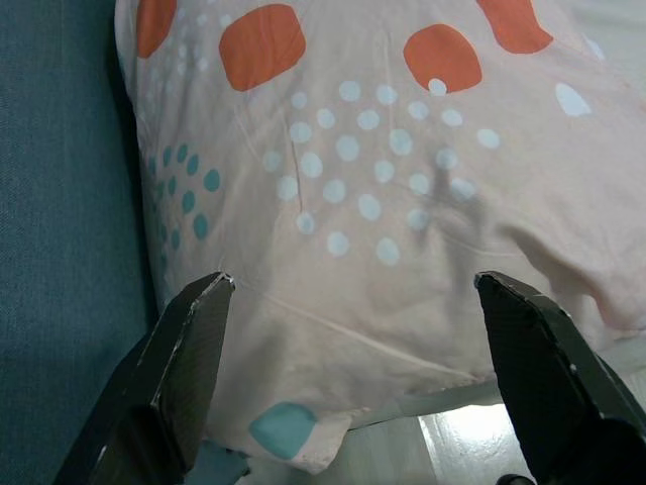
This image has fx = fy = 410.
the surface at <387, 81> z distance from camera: 25 cm
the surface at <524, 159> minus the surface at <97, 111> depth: -11 cm
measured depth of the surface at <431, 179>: 23 cm
